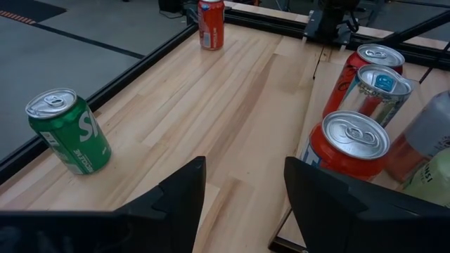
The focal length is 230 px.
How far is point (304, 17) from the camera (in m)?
0.755
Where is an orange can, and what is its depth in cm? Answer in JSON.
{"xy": [346, 148], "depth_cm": 18.3}
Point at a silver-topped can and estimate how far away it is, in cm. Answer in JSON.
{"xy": [380, 88], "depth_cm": 21.9}
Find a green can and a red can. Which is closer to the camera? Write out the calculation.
Green can: at (61, 119), depth ~ 26.8 cm
Red can: at (211, 36), depth ~ 58.0 cm
Compare the depths: 26.8 < 58.0
Closer: green can
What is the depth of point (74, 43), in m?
2.266
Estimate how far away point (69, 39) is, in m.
2.332
